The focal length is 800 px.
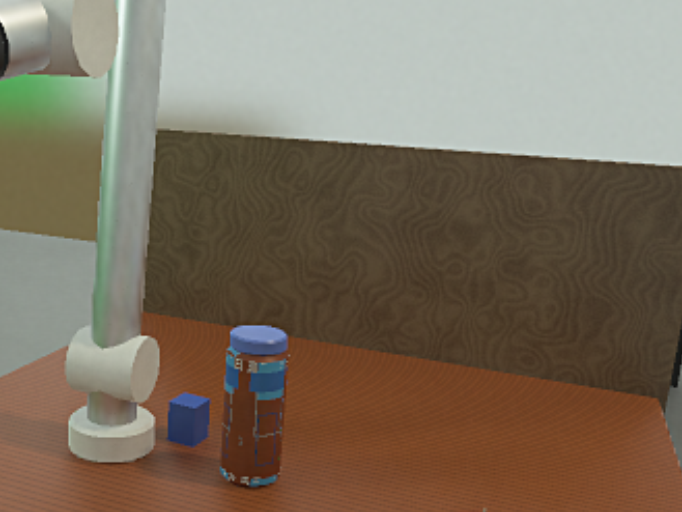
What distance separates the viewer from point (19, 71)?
51.9cm

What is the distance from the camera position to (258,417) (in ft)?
2.468

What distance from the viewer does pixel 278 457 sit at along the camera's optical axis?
30.70 inches

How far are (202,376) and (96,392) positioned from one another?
0.284m

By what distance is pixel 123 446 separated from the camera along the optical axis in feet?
2.566

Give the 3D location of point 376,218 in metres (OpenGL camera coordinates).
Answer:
(0.051, 0.055, -1.218)

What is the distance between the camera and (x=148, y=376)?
0.807 meters

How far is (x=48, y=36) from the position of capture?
527 mm

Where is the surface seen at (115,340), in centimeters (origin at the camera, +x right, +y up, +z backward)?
(-22.5, -8.5, -77.8)

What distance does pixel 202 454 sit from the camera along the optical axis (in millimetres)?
831

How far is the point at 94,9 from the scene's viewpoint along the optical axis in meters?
0.550

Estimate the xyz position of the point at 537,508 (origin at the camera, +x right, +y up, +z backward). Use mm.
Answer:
(187, -244, -803)

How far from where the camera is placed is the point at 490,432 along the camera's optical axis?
980 mm
